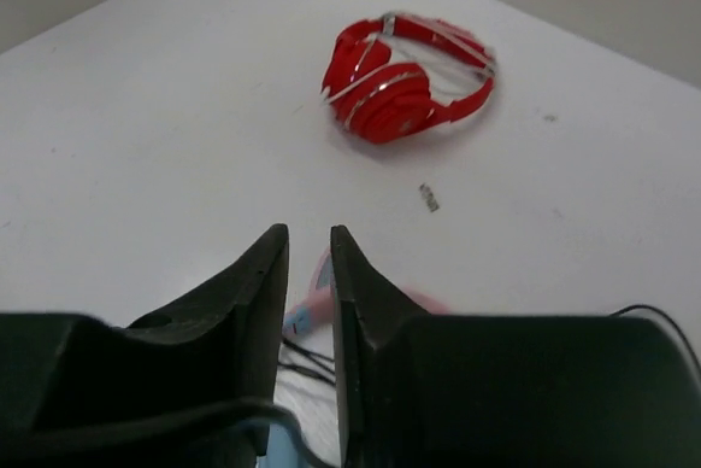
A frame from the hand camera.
**After mirroring the image top-to-bottom, which would appear higher, the red headphones @ 381,100 or the pink cat-ear headphones @ 313,311?**
The pink cat-ear headphones.

**If y coordinates were measured upward from the bottom edge of the photo, which of the pink cat-ear headphones @ 313,311 or the red headphones @ 381,100 would have the larger y?**
The red headphones.

**Were the red headphones @ 381,100 moved across to the gripper's other side, would it appear right of the gripper in the image?**
No.

